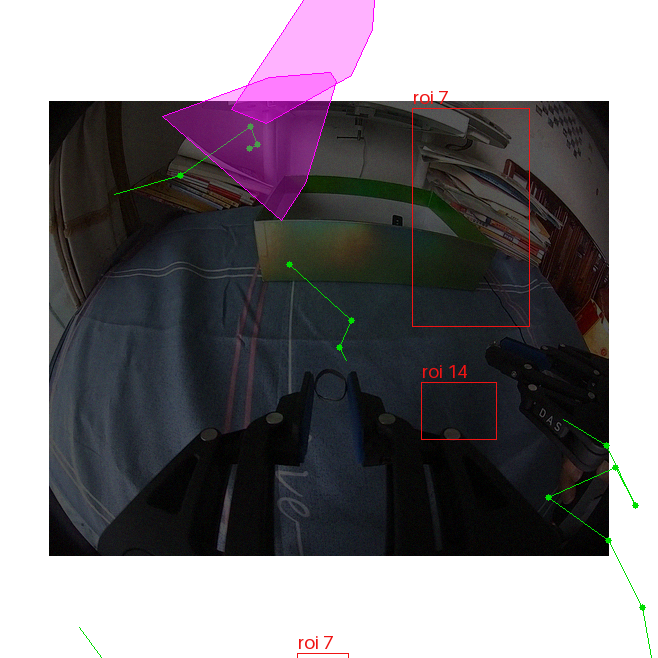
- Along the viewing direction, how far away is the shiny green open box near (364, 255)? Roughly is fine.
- 201 millimeters
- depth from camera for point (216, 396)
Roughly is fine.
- 139 millimeters
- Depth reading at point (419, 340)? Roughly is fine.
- 188 millimeters
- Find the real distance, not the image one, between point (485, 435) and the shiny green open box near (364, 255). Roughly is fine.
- 202 millimeters
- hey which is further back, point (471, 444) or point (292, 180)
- point (292, 180)
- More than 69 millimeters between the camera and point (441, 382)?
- yes
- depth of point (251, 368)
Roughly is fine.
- 159 millimeters
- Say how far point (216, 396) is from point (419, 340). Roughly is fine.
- 180 millimeters
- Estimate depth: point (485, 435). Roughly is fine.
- 127 millimeters
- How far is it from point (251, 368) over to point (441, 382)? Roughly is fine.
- 157 millimeters
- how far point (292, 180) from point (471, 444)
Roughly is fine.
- 387 millimeters
